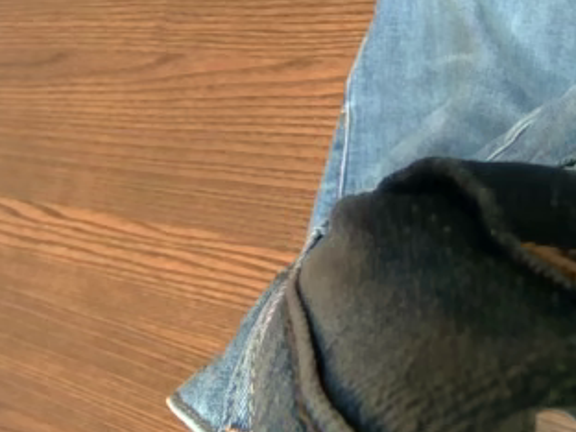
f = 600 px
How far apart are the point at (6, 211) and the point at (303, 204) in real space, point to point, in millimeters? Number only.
275
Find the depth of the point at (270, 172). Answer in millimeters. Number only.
388
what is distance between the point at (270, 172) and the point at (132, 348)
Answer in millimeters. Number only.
162
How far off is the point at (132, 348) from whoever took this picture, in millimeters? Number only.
432
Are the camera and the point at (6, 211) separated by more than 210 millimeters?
yes
